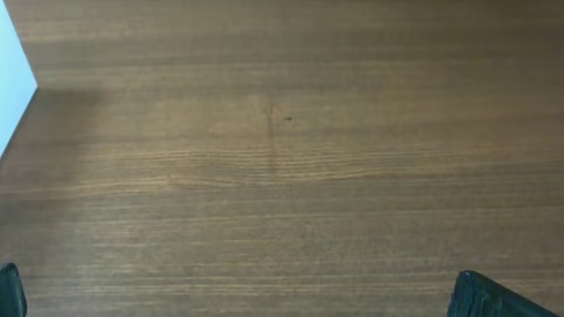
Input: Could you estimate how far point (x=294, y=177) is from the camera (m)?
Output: I'd say 0.315 meters.
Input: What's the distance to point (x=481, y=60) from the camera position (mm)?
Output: Point (x=481, y=60) sits about 432 millimeters away.
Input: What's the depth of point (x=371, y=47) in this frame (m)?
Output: The camera is 0.438 meters from point (x=371, y=47).
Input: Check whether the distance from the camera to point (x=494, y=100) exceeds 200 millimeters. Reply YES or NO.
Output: YES
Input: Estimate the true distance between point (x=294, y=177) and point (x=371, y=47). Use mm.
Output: Around 191 millimeters, point to point.
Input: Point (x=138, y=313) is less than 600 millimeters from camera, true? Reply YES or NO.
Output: YES
